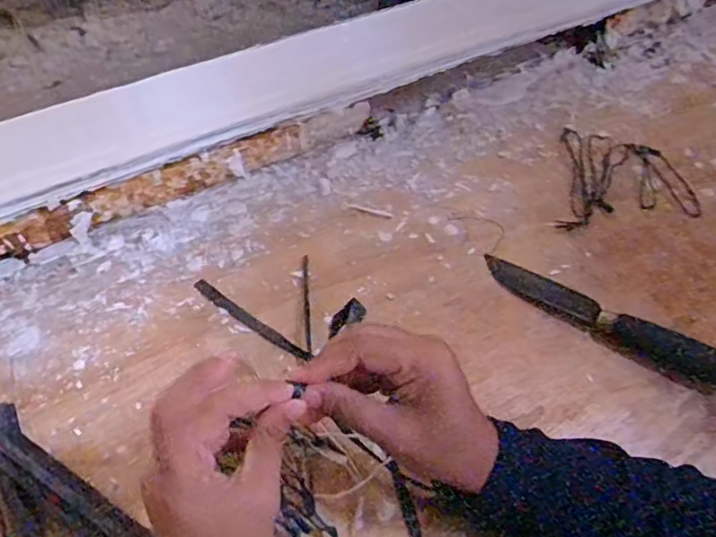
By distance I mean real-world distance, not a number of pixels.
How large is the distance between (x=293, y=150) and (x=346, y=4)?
1.97 m

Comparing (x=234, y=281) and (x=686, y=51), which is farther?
(x=686, y=51)

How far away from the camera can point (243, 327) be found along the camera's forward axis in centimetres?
48.5

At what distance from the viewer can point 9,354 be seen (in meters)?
0.46

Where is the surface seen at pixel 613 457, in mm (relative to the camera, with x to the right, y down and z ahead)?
(162, 120, 376)

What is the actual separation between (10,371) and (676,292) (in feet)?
1.84

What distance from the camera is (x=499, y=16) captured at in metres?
0.81

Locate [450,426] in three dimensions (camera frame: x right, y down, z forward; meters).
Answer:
(0.048, 0.082, 0.307)

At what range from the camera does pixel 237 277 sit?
51.5 cm

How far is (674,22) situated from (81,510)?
87.8cm

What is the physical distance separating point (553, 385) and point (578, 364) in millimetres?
31

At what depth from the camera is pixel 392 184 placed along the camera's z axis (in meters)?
0.59

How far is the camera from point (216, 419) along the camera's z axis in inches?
11.23

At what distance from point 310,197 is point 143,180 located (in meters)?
0.16

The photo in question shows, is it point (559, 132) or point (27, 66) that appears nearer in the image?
point (559, 132)

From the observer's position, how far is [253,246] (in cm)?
53.7

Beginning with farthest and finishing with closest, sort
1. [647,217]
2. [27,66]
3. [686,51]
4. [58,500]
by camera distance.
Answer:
[27,66] > [686,51] > [647,217] > [58,500]

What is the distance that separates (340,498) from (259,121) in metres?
0.36

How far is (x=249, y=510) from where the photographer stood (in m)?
0.28

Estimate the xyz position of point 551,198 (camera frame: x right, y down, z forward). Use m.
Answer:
(0.194, -0.071, 0.595)

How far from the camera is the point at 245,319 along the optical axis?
49.1cm

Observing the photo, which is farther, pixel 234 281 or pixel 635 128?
pixel 635 128

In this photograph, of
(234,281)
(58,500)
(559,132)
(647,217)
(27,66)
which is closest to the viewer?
(58,500)
